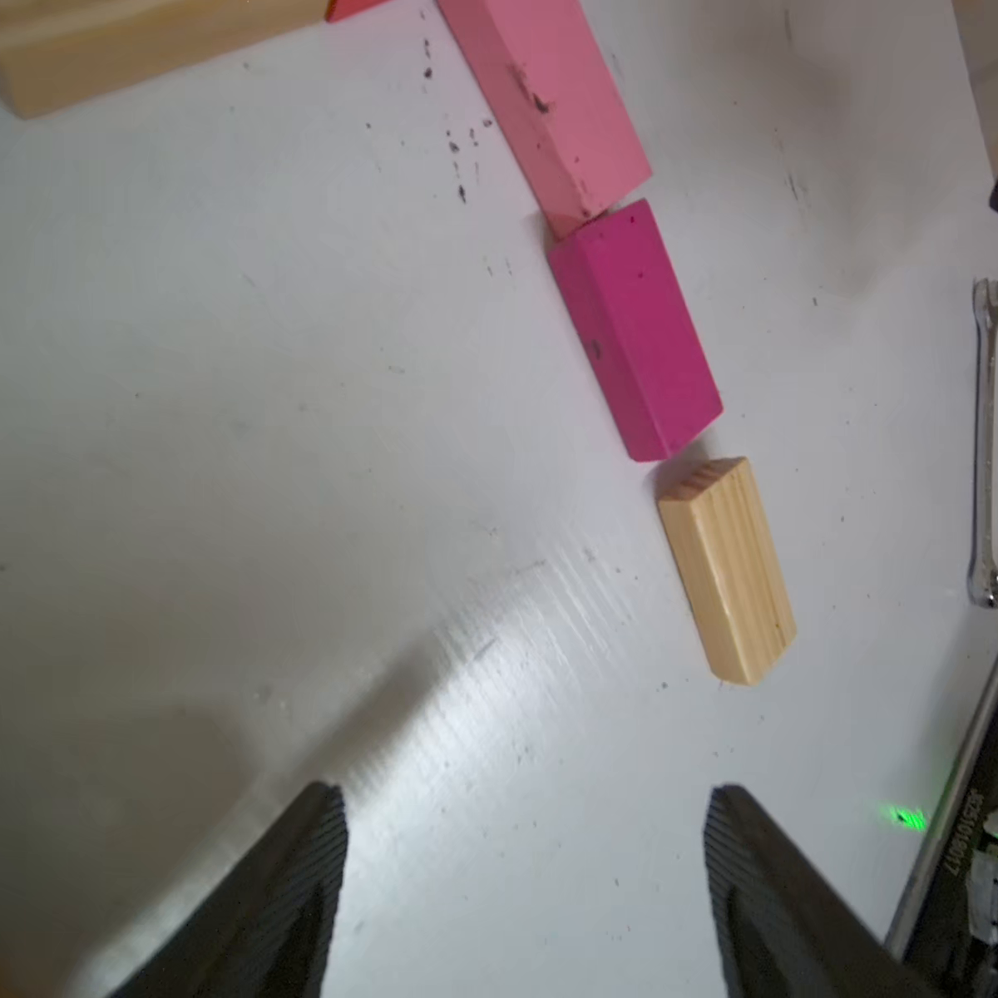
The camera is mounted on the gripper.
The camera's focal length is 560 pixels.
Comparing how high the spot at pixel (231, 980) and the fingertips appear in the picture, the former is lower.
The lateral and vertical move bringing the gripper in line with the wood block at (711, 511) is 52mm right and 12mm up.
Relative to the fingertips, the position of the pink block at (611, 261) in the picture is higher.
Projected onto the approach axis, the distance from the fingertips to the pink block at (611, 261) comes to 90mm.
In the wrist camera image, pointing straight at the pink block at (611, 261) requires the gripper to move up.
